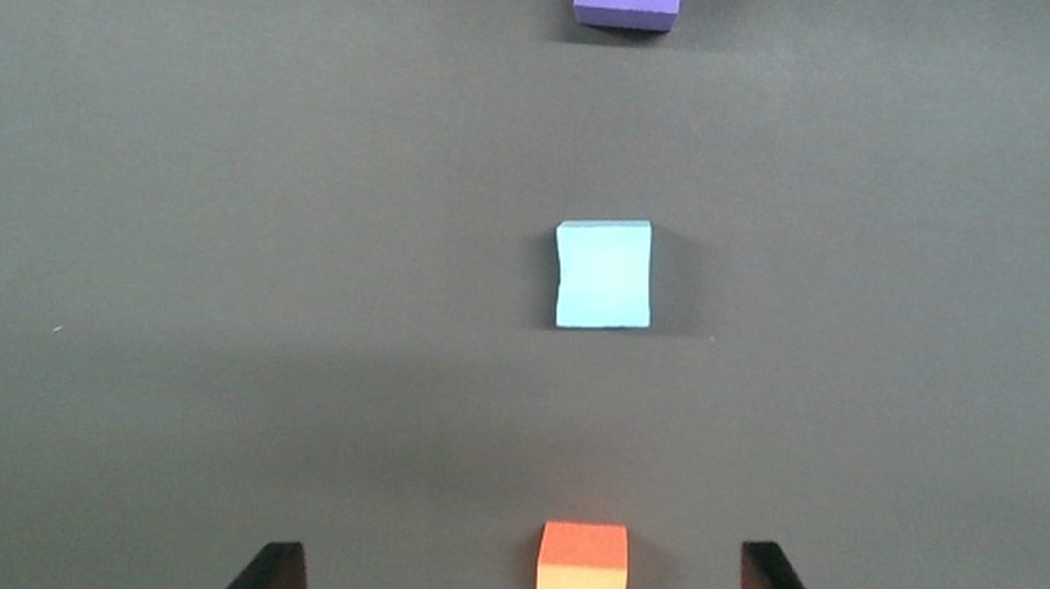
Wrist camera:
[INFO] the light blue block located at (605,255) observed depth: 49.2 cm
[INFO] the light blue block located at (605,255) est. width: 5.8 cm
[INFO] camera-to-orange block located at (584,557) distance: 51.2 cm
